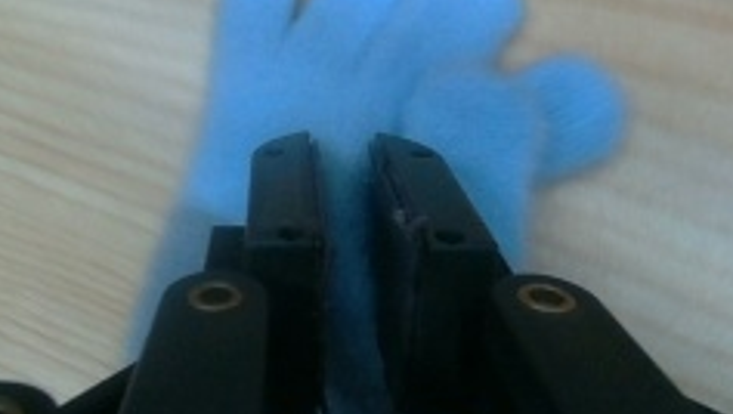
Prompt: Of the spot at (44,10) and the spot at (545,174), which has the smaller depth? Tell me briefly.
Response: It looks like the spot at (545,174) is nearer.

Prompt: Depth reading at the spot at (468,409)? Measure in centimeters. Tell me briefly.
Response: That's 7.7 cm.

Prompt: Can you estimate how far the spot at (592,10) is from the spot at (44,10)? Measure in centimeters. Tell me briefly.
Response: Just about 11.6 cm.

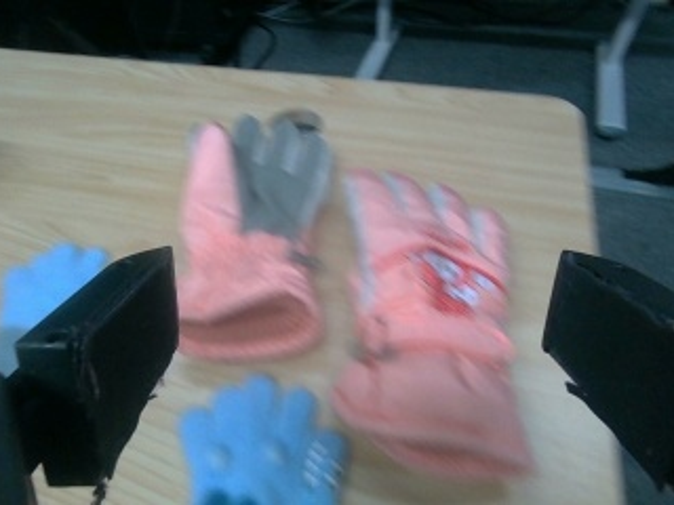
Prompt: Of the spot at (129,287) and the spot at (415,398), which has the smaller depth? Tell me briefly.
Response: It looks like the spot at (129,287) is nearer.

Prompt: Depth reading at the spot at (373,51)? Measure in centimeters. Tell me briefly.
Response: That's 159.2 cm.

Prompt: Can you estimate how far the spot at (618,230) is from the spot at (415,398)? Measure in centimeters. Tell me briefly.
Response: Just about 109.8 cm.

